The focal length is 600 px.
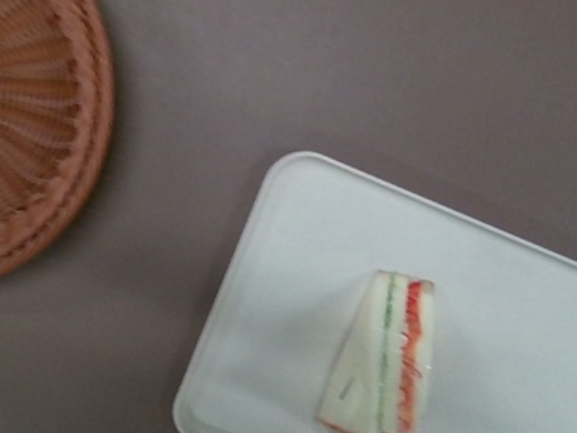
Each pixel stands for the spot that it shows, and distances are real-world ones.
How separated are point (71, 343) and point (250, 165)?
0.213 m

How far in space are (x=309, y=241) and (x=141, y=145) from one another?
0.507ft

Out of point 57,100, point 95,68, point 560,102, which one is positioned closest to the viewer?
point 95,68

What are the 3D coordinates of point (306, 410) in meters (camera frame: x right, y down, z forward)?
(0.015, 0.167, 0.503)

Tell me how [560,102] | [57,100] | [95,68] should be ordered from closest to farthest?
[95,68], [57,100], [560,102]

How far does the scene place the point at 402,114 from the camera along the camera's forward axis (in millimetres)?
480

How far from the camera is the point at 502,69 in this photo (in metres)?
0.480

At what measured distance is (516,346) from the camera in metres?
0.506

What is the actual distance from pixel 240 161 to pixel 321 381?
19.6 centimetres

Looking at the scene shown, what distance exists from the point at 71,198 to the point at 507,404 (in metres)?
0.395

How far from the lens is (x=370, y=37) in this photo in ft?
1.550

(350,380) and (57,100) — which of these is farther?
(350,380)

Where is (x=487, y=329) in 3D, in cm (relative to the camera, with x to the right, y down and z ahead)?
(16.5, 9.5, 50.2)

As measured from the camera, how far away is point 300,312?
19.39 inches

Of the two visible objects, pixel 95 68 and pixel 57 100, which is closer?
pixel 95 68

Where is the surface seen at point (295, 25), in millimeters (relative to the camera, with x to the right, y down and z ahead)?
(4, -145, 469)

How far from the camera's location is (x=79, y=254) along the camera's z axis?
47.8 cm

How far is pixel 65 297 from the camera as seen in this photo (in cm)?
48.1

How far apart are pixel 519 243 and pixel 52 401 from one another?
1.356 ft

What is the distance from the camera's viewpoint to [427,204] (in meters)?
0.488

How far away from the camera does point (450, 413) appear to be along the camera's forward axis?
510 mm

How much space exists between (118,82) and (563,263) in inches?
15.19

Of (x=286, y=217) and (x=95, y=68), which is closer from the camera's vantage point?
(x=95, y=68)
